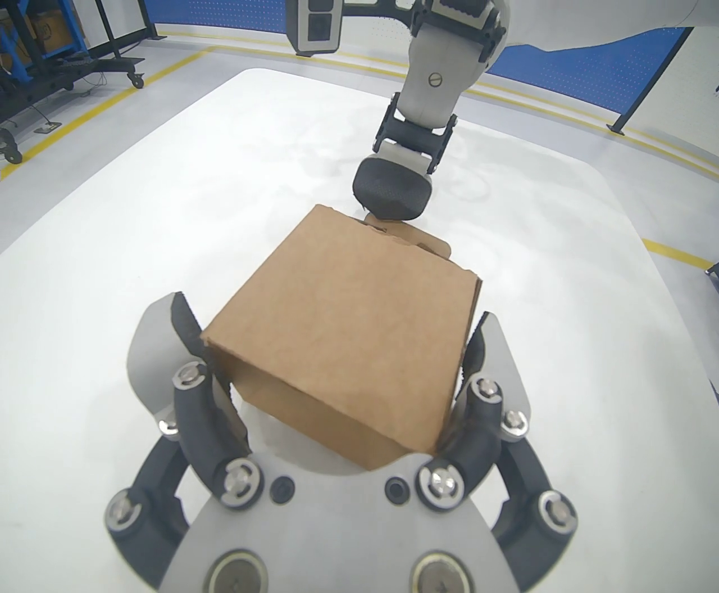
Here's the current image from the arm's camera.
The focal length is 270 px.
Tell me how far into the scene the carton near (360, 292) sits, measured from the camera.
10.0cm
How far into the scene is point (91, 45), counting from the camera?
191.5cm
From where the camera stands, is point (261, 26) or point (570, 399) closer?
Point (570, 399)
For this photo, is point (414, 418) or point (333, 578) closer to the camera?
Point (333, 578)
